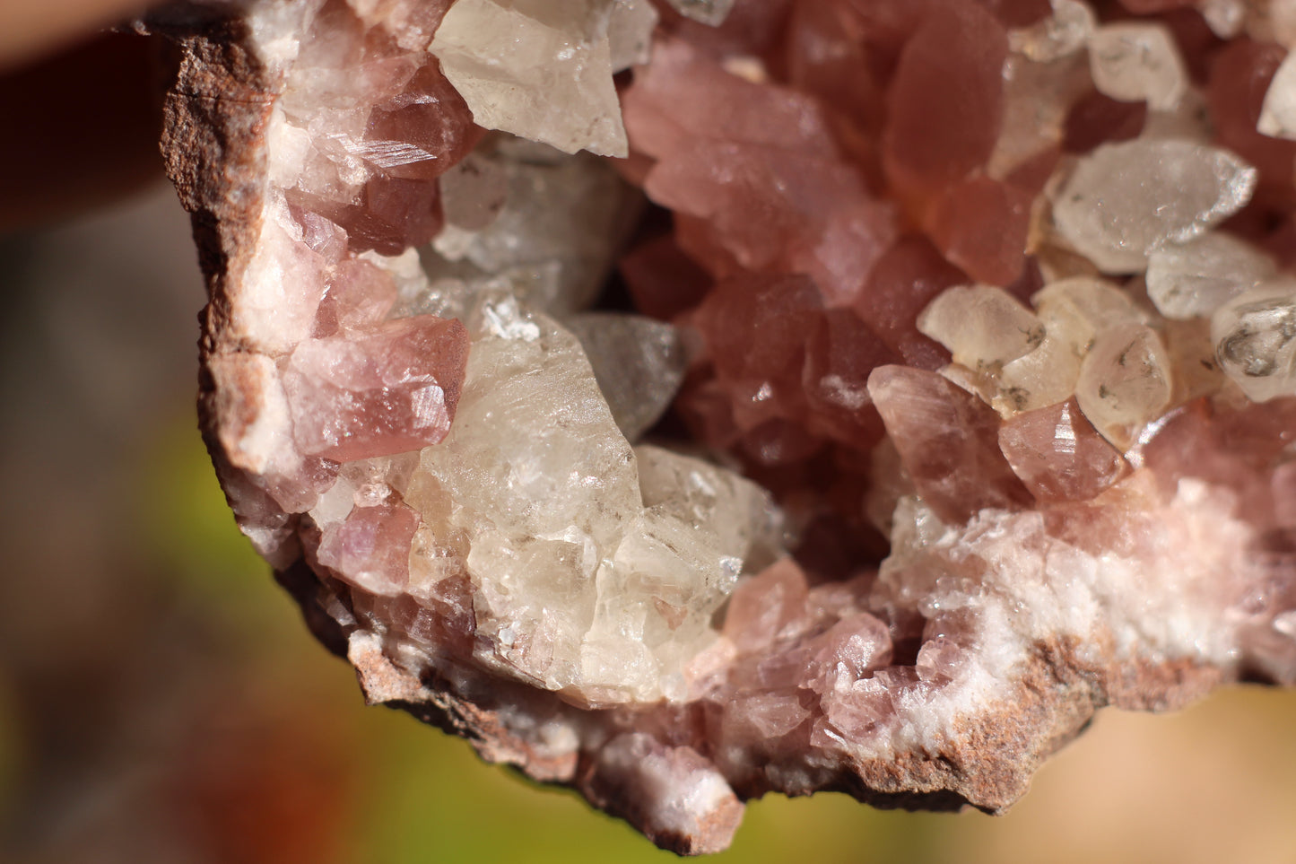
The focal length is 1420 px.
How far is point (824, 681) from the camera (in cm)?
6.1
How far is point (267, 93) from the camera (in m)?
0.056
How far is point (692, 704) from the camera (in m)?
0.064
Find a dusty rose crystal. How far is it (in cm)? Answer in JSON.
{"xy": [376, 388], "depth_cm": 5.6}
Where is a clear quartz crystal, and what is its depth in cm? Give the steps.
Location: (532, 223)
Edges: (433, 241), (635, 210)
Apparent size = sqrt((635 - 433)^2 + (241 - 210)^2) = 204 px
Physical size ≈ 1.1 cm
Depth = focal length * physical size / apparent size = 1420 * 1.1 / 204 = 7.7 cm
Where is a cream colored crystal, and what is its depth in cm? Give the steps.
Location: (574, 523)
Edges: (469, 317), (683, 694)
Apparent size = sqrt((683 - 469)^2 + (694 - 317)^2) = 434 px
Physical size ≈ 1.8 cm
Depth = focal length * physical size / apparent size = 1420 * 1.8 / 434 = 5.9 cm
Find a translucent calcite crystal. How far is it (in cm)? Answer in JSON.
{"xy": [1148, 200], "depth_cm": 6.7}
